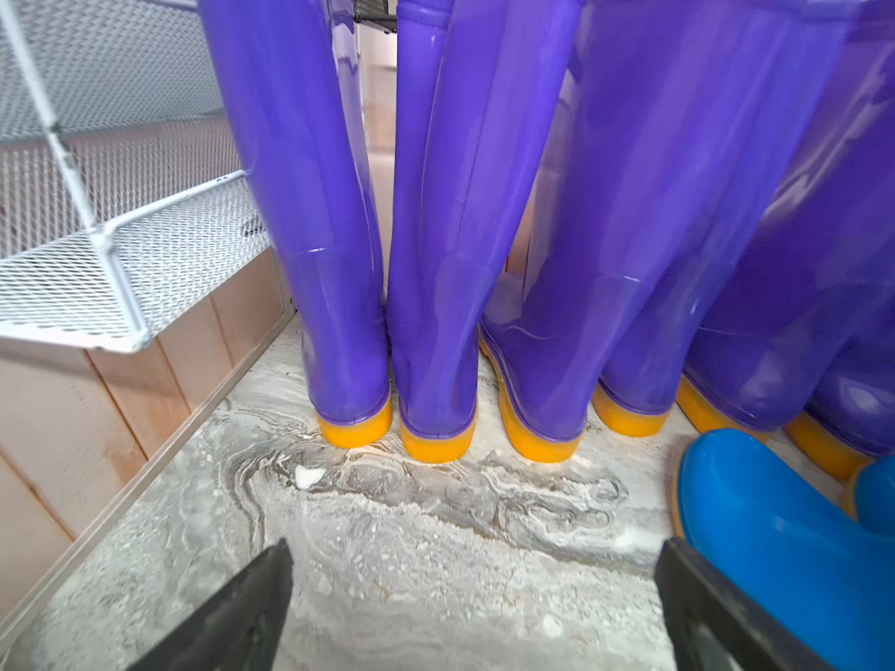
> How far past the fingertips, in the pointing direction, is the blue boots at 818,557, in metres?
0.066 metres along the approach axis.
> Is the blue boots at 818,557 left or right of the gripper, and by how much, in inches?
Roughly 7.1 inches right for the blue boots at 818,557.
